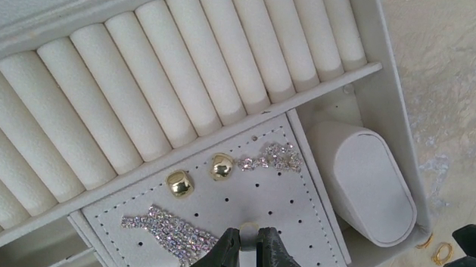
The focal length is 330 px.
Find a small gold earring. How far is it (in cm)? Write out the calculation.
Position in the image: (178, 182)
Opposite edges: (173, 173), (186, 196)
Size in pixels = √((186 − 173)² + (196 − 173)²) = 26 px
Physical size ≈ 1.2 cm
Distance from the camera = focal length × physical size ÷ size in pixels = 330 × 1.2 ÷ 26 = 15.2 cm
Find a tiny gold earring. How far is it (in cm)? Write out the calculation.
Position in the image: (222, 163)
Opposite edges: (219, 180), (224, 154)
Size in pixels = √((224 − 219)² + (180 − 154)²) = 26 px
Physical size ≈ 1.2 cm
Distance from the camera = focal length × physical size ÷ size in pixels = 330 × 1.2 ÷ 26 = 15.2 cm
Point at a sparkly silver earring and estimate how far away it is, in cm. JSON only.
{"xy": [187, 241], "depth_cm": 15.6}
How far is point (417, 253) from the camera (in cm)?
30.6
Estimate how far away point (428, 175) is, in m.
0.282
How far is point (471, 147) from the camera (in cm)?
28.7
